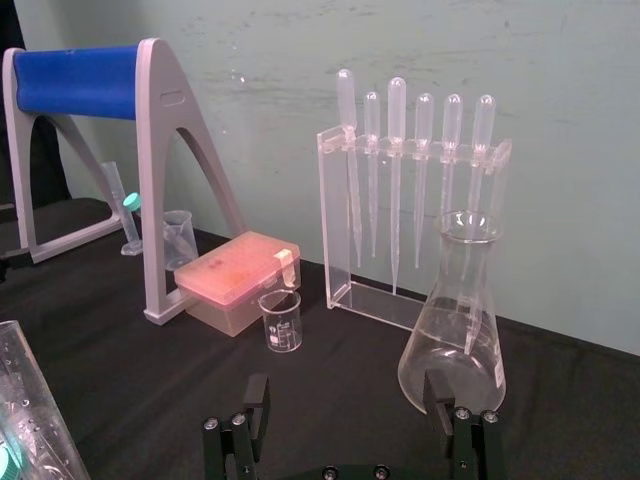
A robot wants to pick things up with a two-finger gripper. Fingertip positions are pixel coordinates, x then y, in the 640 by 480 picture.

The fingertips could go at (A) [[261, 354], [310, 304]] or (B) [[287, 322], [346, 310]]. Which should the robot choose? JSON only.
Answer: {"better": "A", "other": "slips"}

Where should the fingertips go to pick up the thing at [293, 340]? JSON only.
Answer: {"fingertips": [[252, 330], [313, 320]]}

